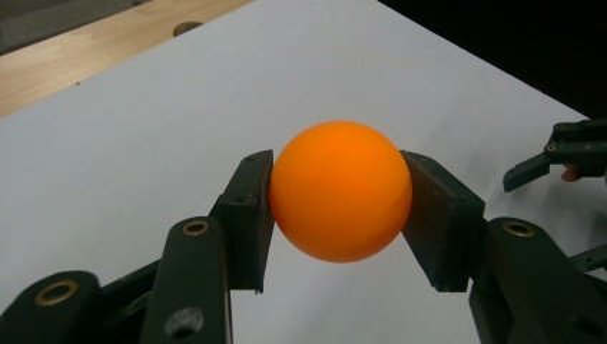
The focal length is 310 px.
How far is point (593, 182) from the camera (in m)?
0.34
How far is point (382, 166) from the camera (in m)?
0.09
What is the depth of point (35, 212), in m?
0.22
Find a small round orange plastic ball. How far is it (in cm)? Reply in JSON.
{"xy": [340, 182], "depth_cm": 8.2}
